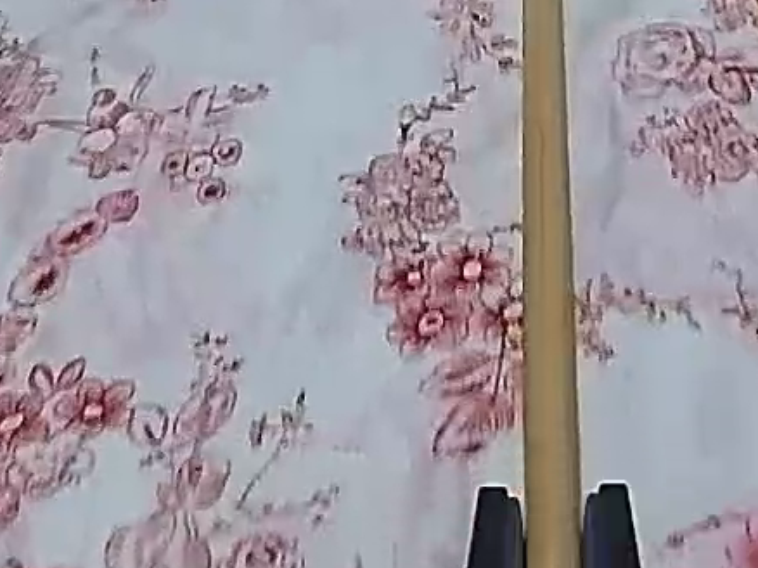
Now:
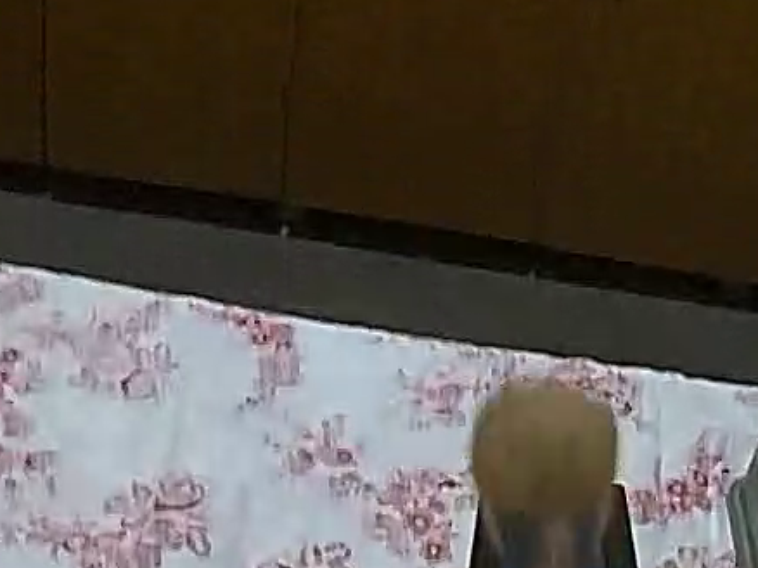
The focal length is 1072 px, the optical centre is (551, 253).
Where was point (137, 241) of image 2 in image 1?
out of view
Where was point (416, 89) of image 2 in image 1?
out of view
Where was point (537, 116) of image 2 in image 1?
out of view
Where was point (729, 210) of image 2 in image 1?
out of view
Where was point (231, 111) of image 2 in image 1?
out of view
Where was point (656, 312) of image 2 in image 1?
out of view
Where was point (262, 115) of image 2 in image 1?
out of view
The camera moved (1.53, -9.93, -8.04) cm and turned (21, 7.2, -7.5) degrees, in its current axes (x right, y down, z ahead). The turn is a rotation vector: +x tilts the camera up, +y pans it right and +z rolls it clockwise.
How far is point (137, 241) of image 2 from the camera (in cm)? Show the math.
Same point in image 1: out of view, so can't triangulate
Depth ≈ 151.6 cm
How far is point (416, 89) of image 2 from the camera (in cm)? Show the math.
Same point in image 1: out of view, so can't triangulate
Depth ≈ 147.2 cm
